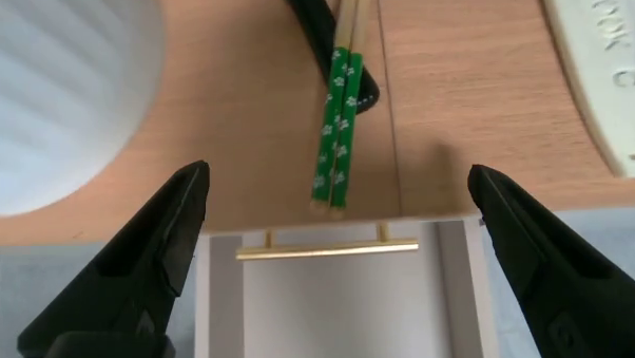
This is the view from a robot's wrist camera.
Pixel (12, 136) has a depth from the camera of 15.6 centimetres.
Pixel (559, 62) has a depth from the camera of 16.9 centimetres.
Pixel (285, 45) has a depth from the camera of 19.1 centimetres.
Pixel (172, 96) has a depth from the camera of 19.0 centimetres.
